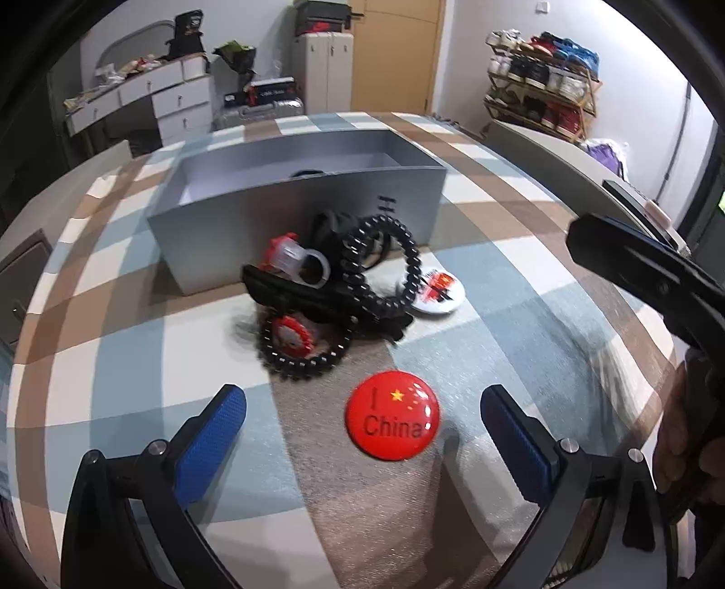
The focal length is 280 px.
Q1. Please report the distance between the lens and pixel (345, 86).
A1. 125.4 centimeters

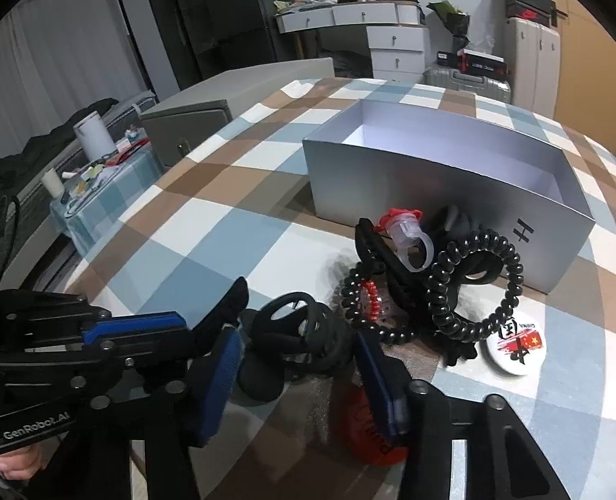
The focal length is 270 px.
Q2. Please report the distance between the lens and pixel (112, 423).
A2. 5.0 centimeters

